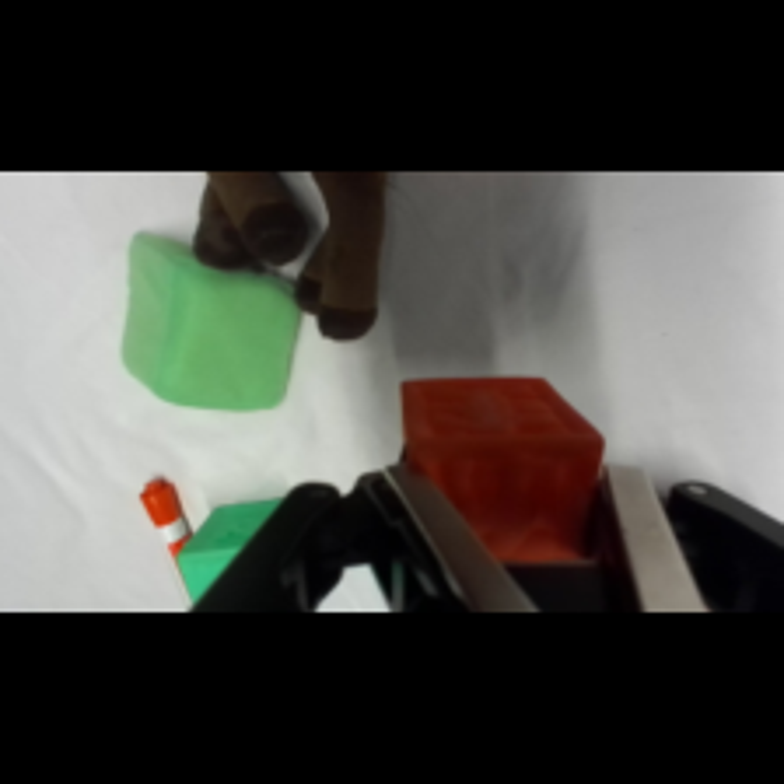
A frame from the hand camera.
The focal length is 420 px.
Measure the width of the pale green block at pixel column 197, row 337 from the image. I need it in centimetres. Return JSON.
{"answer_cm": 8.5}
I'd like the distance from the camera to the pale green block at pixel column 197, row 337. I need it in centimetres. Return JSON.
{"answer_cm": 20.8}
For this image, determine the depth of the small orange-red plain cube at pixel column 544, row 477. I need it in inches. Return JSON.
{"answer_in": 4.3}
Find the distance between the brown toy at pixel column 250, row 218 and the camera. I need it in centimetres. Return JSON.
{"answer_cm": 17.7}
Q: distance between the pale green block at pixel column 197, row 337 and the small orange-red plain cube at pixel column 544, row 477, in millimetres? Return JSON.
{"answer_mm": 175}
